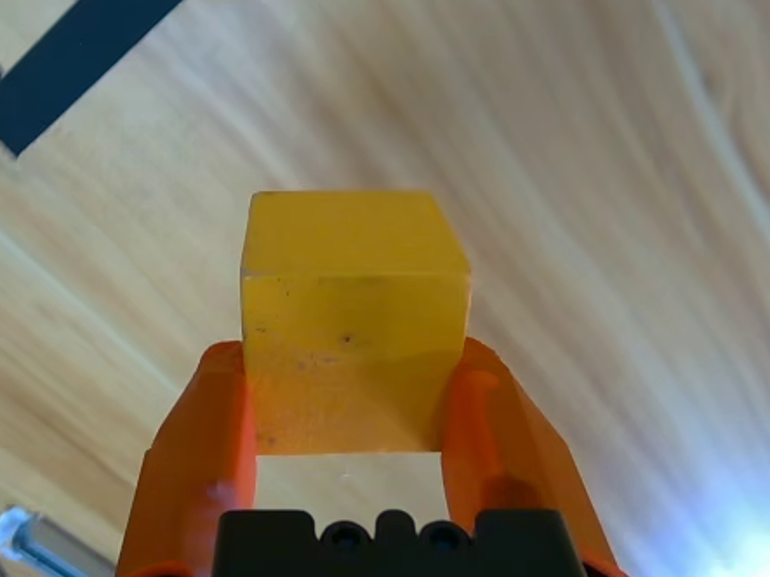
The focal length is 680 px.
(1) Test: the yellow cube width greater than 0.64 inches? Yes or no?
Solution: Yes
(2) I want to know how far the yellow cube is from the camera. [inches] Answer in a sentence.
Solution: In camera coordinates, the yellow cube has a depth of 4.6 inches.
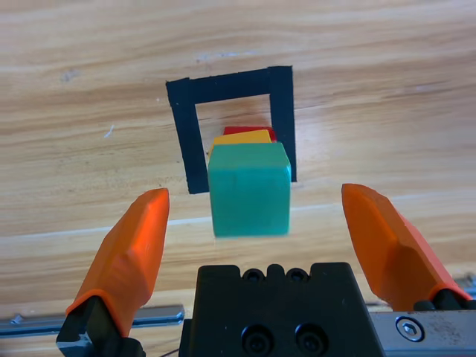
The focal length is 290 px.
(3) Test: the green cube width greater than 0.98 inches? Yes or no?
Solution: Yes
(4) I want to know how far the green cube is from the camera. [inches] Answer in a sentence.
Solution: In camera coordinates, the green cube has a depth of 5.5 inches.
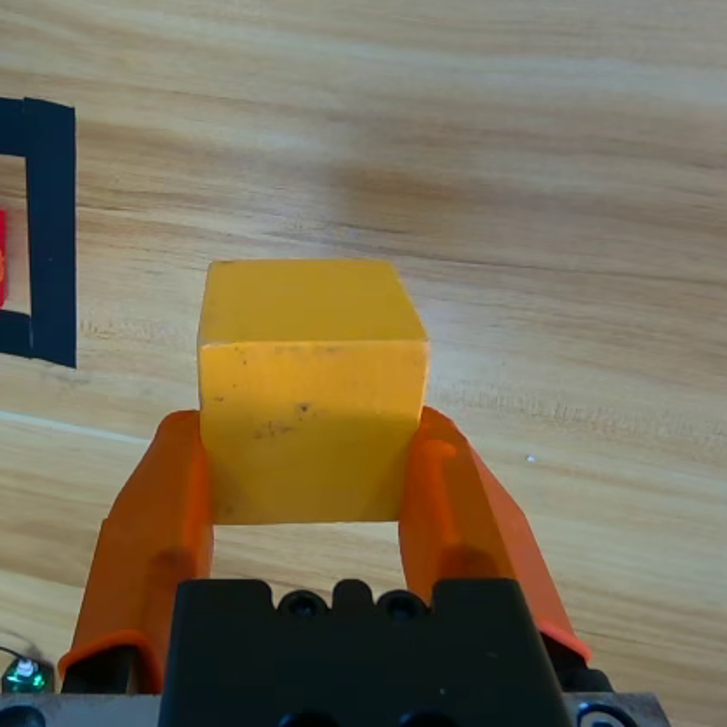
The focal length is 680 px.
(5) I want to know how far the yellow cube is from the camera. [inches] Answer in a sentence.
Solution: In camera coordinates, the yellow cube has a depth of 4.7 inches.
